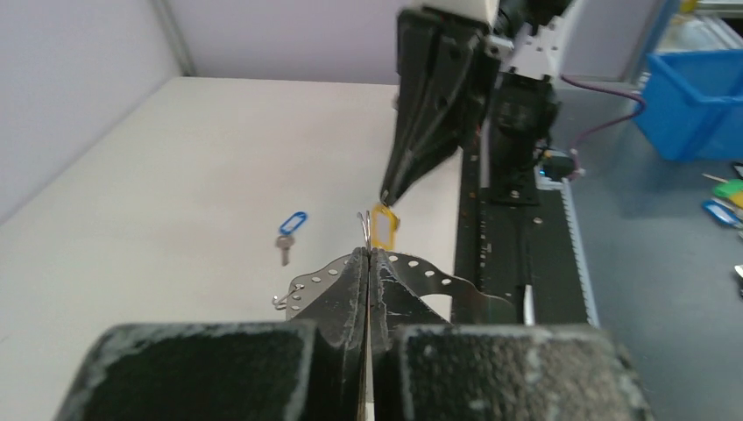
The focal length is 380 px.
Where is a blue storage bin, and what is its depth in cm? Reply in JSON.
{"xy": [689, 122], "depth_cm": 53.9}
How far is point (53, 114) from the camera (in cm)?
65.3
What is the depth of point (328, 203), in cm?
58.1
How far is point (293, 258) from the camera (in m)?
0.514
